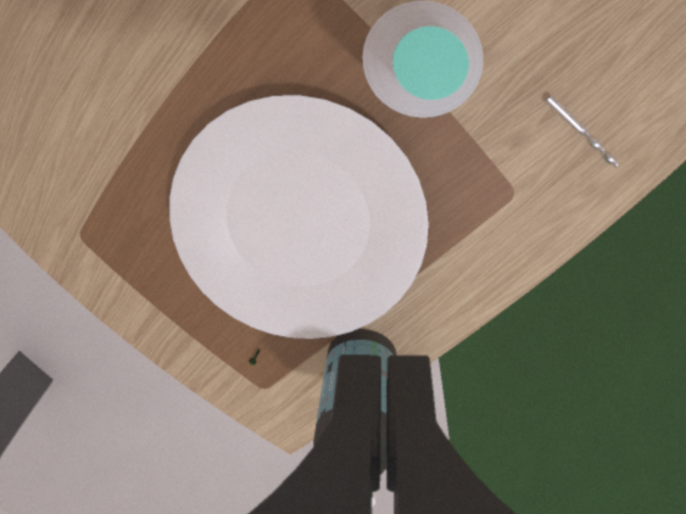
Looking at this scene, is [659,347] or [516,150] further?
[659,347]

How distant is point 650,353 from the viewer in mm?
534

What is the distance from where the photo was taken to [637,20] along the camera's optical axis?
0.24 meters

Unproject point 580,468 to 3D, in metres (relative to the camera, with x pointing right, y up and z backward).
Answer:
(0.324, -0.295, -0.507)

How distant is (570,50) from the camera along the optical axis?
0.26 metres

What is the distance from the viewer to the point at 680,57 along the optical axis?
24.1 centimetres

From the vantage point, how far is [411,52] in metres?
0.16

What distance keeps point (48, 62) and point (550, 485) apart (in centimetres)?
75.8

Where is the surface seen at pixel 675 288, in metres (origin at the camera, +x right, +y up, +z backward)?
(0.520, -0.048, -0.562)

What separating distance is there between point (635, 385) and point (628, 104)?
1.461ft

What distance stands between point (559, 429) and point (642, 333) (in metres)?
0.20

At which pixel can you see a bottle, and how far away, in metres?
[423, 59], 0.160 metres

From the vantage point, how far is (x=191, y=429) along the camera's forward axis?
172.2 cm

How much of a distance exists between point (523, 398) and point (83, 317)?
1.52m

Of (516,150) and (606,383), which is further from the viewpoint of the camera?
(606,383)

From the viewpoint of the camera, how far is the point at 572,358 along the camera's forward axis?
659mm

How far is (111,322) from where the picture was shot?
40.2 cm

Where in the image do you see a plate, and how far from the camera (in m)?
[299, 217], 0.329 m
